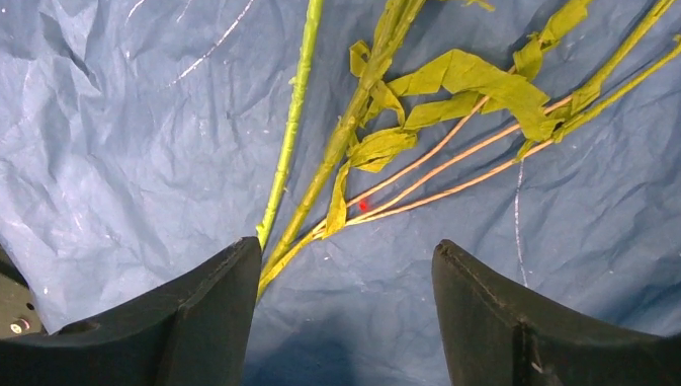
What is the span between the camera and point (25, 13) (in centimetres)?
21.1

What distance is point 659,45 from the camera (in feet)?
0.497

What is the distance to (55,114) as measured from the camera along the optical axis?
0.233 m

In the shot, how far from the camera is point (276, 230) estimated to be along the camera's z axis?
228mm

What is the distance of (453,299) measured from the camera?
0.383 ft

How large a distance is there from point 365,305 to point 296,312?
0.042m

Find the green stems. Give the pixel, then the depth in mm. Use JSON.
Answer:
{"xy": [346, 127], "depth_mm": 185}

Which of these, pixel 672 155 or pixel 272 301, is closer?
pixel 672 155

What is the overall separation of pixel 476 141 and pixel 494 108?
1.5 centimetres

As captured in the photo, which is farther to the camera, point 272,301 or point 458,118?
point 272,301

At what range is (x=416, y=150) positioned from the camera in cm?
19.1

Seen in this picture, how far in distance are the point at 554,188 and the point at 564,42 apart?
0.060 m

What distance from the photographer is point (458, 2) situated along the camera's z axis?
0.530 feet

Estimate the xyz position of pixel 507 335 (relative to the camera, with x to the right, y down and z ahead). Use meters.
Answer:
(0.030, 0.026, 0.078)

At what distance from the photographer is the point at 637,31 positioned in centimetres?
15.1

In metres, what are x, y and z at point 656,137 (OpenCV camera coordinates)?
(0.122, -0.021, 0.164)

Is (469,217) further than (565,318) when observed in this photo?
Yes

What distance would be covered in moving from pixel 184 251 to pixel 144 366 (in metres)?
0.190
